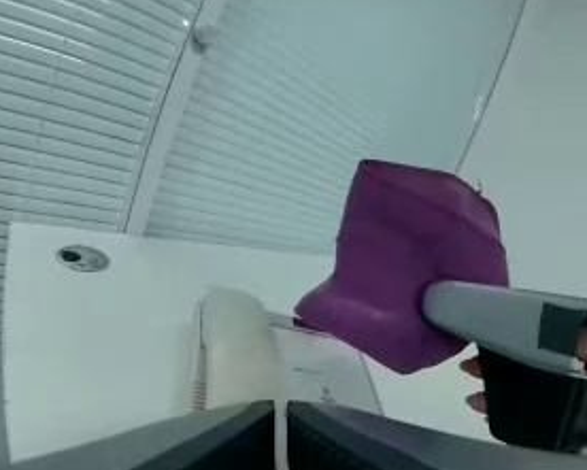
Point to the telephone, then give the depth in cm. 237,347, 20.3 cm
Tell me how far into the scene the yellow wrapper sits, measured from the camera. I don't see the yellow wrapper anywhere in the frame.
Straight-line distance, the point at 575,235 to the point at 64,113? I'd say 134.4 cm.
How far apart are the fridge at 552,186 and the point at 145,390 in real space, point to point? I can't tell, because I don't see any fridge.
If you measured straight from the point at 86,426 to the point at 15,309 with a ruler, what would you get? Estimated: 14.4 cm.
